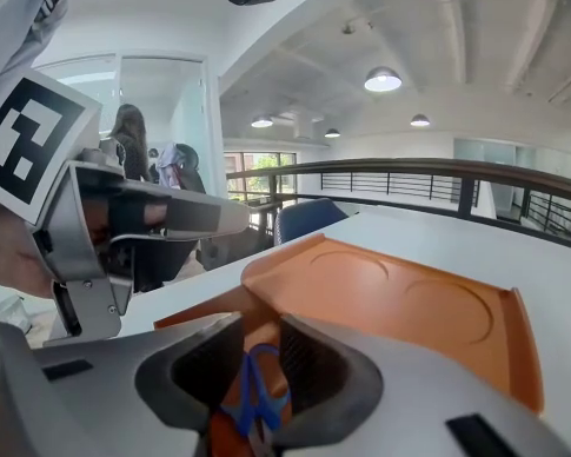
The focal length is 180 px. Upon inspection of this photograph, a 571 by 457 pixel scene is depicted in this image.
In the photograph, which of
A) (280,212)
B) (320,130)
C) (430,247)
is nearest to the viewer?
(430,247)

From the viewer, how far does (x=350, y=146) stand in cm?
631.2

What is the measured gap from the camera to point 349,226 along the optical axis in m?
0.524

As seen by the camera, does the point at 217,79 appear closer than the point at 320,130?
Yes

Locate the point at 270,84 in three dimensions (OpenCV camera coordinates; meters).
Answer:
(-0.311, -3.731, 3.841)

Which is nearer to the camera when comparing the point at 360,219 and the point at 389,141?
the point at 360,219

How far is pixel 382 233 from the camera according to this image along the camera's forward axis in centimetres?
45.9

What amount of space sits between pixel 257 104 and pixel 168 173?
16.708ft

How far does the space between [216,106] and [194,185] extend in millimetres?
1391

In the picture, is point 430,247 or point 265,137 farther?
point 265,137

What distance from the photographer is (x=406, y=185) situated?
5473 mm

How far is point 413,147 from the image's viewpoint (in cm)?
486.9

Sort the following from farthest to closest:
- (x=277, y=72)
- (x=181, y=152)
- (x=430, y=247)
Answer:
(x=277, y=72), (x=181, y=152), (x=430, y=247)

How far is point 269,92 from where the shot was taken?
4.192 meters

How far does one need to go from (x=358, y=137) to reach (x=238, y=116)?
4.296 meters

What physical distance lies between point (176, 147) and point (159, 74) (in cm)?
360.2

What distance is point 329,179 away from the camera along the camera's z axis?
24.598 feet

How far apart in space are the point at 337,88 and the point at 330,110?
123.5cm

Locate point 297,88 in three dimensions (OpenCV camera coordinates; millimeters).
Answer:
(412, -3872, 4220)

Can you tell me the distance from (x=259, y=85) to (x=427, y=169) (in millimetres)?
4810

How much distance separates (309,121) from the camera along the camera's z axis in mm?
4593

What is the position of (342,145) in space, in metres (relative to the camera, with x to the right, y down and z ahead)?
(2.254, -3.222, 6.517)

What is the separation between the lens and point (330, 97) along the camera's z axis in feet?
15.635
